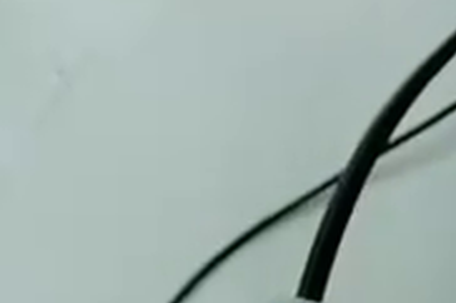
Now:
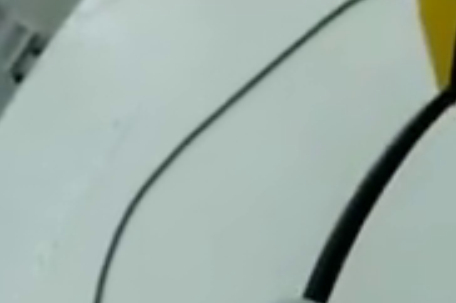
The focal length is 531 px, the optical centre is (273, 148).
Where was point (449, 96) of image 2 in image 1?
moved
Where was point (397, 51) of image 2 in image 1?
[359, 14]
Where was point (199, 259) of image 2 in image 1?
[139, 212]
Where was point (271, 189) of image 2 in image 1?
[219, 143]
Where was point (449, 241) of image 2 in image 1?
[403, 208]
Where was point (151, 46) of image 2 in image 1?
out of view
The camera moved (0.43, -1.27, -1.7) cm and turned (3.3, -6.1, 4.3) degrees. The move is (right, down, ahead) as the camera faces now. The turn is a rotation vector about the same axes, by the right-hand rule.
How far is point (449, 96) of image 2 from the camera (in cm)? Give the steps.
Same point in image 1: it moved, so can't triangulate
Depth by eye: about 18.2 cm
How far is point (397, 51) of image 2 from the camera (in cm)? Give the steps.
Same point in image 1: (359, 14)
Lens distortion: too large to triangulate
Depth by eye: about 50.3 cm
